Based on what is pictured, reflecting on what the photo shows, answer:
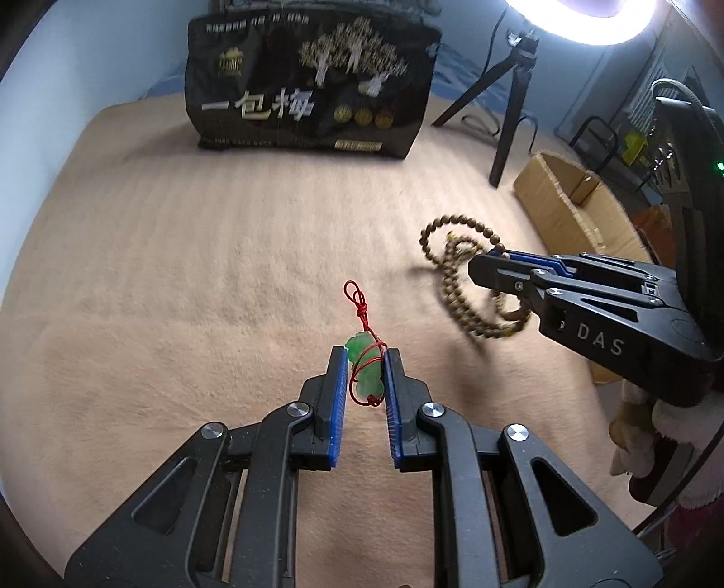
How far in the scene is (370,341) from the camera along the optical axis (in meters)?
0.125

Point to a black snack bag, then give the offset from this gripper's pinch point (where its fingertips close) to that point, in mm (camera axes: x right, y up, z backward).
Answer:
(307, 81), offset (-50, 221, -71)

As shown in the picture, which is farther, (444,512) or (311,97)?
(311,97)

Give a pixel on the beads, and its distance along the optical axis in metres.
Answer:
(452, 270), 0.206 metres

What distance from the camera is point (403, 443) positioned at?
0.069m

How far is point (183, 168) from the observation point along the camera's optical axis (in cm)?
21.8

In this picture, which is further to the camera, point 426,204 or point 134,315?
point 426,204

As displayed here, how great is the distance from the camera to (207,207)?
200 millimetres

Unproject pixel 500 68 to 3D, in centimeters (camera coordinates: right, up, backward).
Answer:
(16.5, 26.1, -22.8)

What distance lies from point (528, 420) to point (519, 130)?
525mm

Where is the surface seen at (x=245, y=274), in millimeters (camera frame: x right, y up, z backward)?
(-80, 8, -179)

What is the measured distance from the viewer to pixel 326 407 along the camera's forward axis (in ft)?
0.264

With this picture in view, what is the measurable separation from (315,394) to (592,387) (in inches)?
10.15

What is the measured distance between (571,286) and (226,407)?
188 millimetres

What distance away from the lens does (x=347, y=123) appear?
23.5 cm

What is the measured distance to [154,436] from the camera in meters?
0.114

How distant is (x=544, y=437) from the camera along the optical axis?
0.157 meters

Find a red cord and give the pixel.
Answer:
[359,303]

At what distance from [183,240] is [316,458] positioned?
0.190 metres

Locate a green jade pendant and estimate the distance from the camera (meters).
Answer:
(367, 368), 0.117 meters
